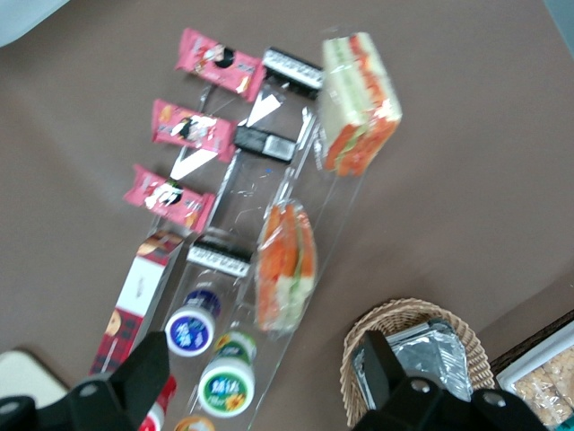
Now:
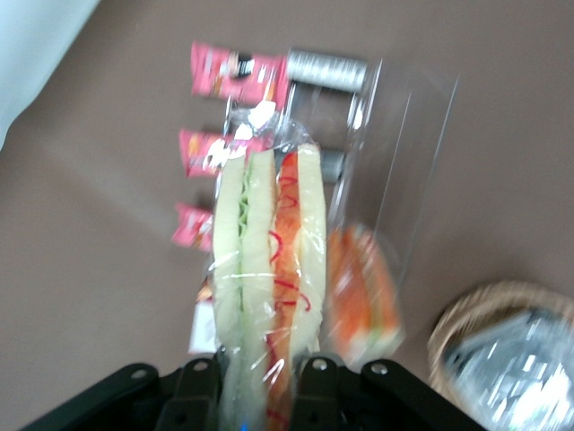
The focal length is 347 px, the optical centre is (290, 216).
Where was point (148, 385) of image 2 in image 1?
on the gripper
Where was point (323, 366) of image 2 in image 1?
on the gripper
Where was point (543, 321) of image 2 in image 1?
[437, 333]
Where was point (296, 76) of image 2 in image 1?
[269, 69]
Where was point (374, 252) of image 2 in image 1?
[307, 224]
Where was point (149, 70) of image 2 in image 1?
[140, 43]
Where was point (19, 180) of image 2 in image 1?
out of view
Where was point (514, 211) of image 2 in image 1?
[429, 238]
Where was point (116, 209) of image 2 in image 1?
[71, 161]
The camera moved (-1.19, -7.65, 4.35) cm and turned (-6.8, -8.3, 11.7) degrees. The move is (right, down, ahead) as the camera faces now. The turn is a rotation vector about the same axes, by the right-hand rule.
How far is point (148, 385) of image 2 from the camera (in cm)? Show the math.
Same point in image 1: it moves with the camera, so can't triangulate
Depth ≈ 10.2 cm
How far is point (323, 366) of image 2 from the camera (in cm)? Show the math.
Same point in image 1: it moves with the camera, so can't triangulate
Depth ≈ 10.7 cm
